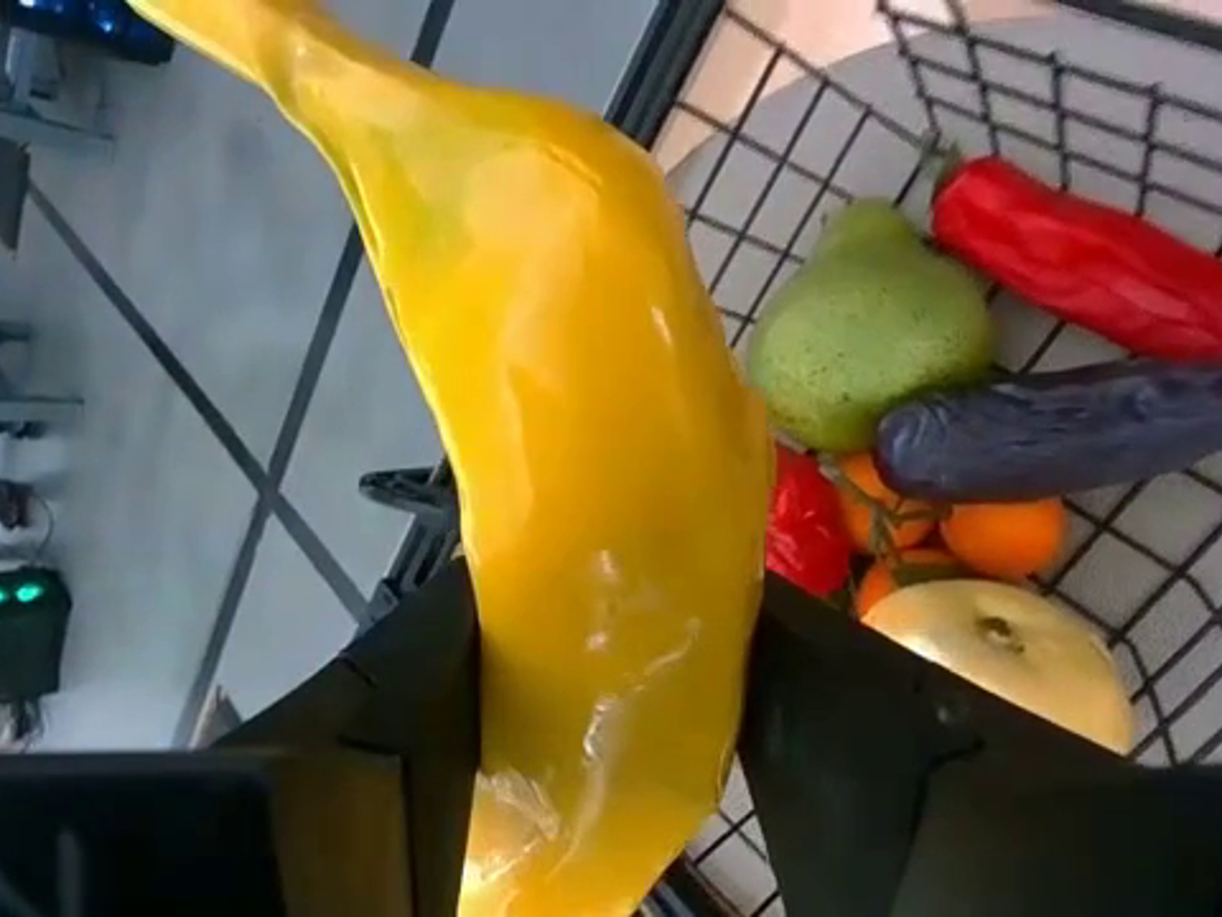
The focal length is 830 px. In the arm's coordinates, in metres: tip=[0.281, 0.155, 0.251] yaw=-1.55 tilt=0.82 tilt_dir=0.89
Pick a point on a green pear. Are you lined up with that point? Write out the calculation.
Green pear: pixel (866, 332)
Spot straight below the gripper: (931, 596)
Error right in the picture: about -0.012 m
Error up in the picture: about 0.081 m
Picture right, in the arm's axes = (cos(yaw), sin(yaw)) = (cos(-1.55), sin(-1.55)) = (0.021, -1.000)
Picture up, in the arm's axes = (-sin(yaw), cos(yaw)) = (1.000, 0.021)
Move = error right * picture right + error up * picture up = -0.012 * (0.021, -1.000) + 0.081 * (1.000, 0.021) = (0.081, 0.014) m
Target = tip + move = (0.281, 0.155) + (0.081, 0.014) = (0.362, 0.169) m
Distance to move = sqrt(0.081^2 + 0.014^2) = 0.082 m
Lined up (within 0.02 m)? 0.082 >= 0.02, so no
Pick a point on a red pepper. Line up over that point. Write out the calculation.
Red pepper: pixel (1108, 255)
Spot straight below the gripper: (931, 596)
Error right in the picture: about 0.049 m
Error up in the picture: about 0.105 m
Picture right, in the arm's axes = (cos(yaw), sin(yaw)) = (cos(-1.55), sin(-1.55)) = (0.021, -1.000)
Picture up, in the arm's axes = (-sin(yaw), cos(yaw)) = (1.000, 0.021)
Move = error right * picture right + error up * picture up = 0.049 * (0.021, -1.000) + 0.105 * (1.000, 0.021) = (0.106, -0.047) m
Target = tip + move = (0.281, 0.155) + (0.106, -0.047) = (0.387, 0.108) m
Distance to move = sqrt(0.106^2 + (-0.047)^2) = 0.116 m
Lined up before the move (within 0.02 m)? 0.116 >= 0.02, so no
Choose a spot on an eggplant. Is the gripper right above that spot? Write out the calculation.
Eggplant: pixel (1108, 426)
Spot straight below the gripper: (931, 596)
Error right in the picture: about 0.047 m
Error up in the picture: about 0.045 m
Picture right, in the arm's axes = (cos(yaw), sin(yaw)) = (cos(-1.55), sin(-1.55)) = (0.021, -1.000)
Picture up, in the arm's axes = (-sin(yaw), cos(yaw)) = (1.000, 0.021)
Move = error right * picture right + error up * picture up = 0.047 * (0.021, -1.000) + 0.045 * (1.000, 0.021) = (0.046, -0.046) m
Target = tip + move = (0.281, 0.155) + (0.046, -0.046) = (0.327, 0.109) m
Distance to move = sqrt(0.046^2 + (-0.046)^2) = 0.065 m
Lined up (within 0.02 m)? 0.065 >= 0.02, so no
